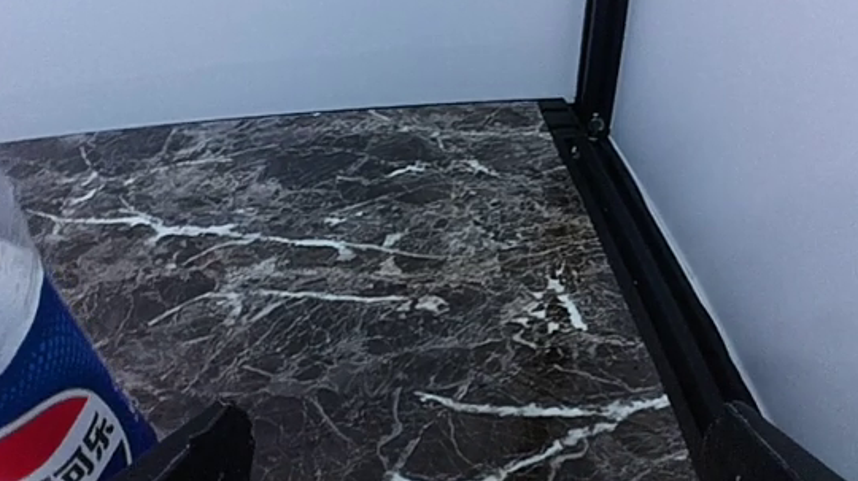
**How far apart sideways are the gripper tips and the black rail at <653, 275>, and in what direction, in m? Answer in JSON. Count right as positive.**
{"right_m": 0.108}

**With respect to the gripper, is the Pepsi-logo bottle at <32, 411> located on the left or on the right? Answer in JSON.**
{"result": "left"}

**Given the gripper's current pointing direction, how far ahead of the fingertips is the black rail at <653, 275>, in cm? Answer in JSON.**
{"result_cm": 20.2}

